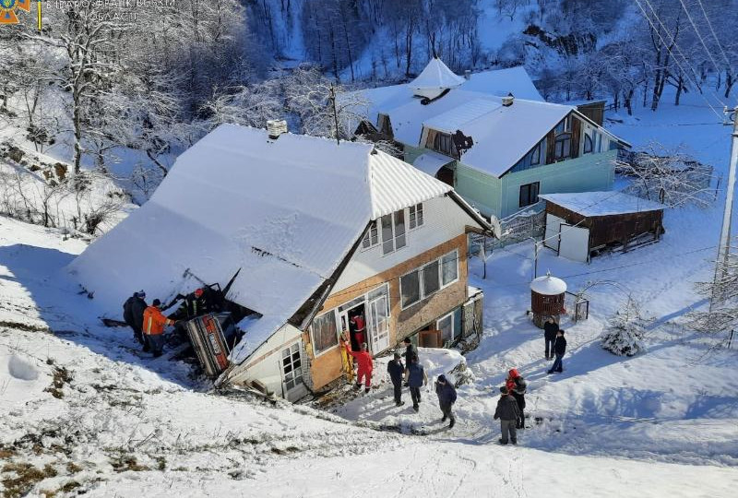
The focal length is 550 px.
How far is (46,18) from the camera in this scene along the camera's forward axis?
41.6 meters

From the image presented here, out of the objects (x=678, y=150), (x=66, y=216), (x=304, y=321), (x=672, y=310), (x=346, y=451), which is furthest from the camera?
(x=678, y=150)

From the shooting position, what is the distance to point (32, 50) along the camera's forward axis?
4162 cm

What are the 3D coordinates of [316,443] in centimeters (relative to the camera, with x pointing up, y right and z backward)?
(-373, -100, -1065)

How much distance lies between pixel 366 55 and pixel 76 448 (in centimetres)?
7334

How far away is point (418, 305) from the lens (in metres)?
17.2

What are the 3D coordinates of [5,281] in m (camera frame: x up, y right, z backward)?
(-0.88, -9.75, -14.88)

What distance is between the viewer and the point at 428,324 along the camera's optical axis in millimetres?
17719

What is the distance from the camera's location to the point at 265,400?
12398mm

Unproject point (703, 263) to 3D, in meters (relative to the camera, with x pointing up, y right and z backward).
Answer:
(-0.61, 14.36, -23.78)

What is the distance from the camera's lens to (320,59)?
73.4m

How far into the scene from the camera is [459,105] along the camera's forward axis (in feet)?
118

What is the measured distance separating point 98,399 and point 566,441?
10.1 m

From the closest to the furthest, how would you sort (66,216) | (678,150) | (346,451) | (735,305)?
(346,451) < (735,305) < (66,216) < (678,150)

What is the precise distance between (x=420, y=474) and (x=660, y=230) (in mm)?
21650

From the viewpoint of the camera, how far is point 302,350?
1403 cm

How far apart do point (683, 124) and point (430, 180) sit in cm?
3926

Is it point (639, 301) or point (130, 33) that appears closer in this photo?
point (639, 301)

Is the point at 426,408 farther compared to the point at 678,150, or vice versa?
the point at 678,150

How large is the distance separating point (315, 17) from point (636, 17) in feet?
130

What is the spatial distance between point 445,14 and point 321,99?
34264mm

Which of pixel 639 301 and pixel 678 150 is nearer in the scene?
pixel 639 301

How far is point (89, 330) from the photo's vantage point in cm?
1391
